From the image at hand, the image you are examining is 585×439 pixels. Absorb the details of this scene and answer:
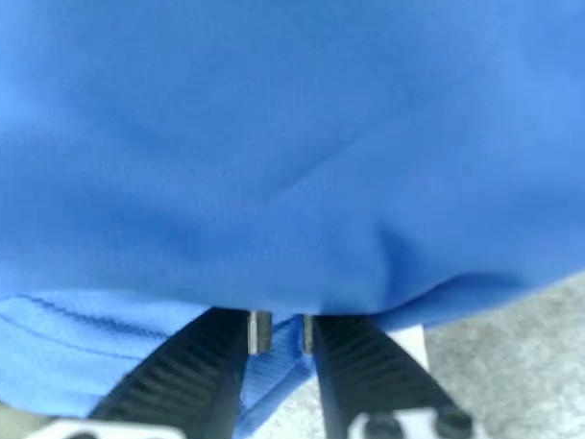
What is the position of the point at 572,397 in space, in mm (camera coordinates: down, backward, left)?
(60, -146, -95)

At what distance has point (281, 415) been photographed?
0.146 metres

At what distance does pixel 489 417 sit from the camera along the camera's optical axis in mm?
148

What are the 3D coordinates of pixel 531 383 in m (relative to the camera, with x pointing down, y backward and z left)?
(0.054, -0.141, -0.078)

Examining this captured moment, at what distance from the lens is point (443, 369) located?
0.447ft

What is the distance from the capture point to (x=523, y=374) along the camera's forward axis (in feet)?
0.455

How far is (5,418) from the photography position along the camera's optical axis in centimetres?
13.2

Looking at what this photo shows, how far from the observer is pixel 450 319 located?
122 millimetres

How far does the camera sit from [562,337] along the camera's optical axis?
0.131 metres

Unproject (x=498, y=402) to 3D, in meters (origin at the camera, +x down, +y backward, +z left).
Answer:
(0.061, -0.145, -0.069)

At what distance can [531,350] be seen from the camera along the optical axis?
133 mm

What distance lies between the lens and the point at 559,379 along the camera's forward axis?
141 millimetres
